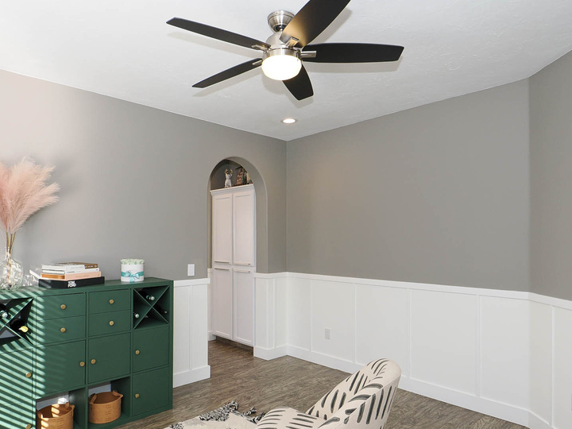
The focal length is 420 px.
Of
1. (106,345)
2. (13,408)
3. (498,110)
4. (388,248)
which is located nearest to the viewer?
(13,408)

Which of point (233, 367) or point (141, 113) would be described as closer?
point (141, 113)

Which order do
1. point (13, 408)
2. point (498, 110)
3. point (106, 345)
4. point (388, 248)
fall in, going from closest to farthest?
1. point (13, 408)
2. point (106, 345)
3. point (498, 110)
4. point (388, 248)

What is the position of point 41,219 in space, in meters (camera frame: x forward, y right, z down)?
(3.09, -1.88, 0.04)

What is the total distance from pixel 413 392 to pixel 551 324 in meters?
1.41

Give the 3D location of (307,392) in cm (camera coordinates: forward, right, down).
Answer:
(380, 19, 165)

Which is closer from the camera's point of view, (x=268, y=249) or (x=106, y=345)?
(x=106, y=345)

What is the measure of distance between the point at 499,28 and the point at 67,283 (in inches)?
126

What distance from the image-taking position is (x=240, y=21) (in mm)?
2421

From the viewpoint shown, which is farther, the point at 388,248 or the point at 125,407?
the point at 388,248

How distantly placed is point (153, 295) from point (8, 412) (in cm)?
124

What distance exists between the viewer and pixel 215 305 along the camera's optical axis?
5562 mm

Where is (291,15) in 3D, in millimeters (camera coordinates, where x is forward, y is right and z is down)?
(2311, 21, -1072)

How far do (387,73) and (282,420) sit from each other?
2.52 meters

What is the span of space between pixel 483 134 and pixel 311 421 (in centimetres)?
269

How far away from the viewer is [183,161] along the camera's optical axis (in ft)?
13.3

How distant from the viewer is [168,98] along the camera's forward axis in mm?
3644

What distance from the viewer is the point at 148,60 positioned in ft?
9.45

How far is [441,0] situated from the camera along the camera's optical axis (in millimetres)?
2268

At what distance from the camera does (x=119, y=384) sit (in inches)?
125

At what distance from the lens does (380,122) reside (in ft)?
14.1

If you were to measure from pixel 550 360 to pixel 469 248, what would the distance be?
1018mm

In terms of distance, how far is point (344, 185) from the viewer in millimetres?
4583
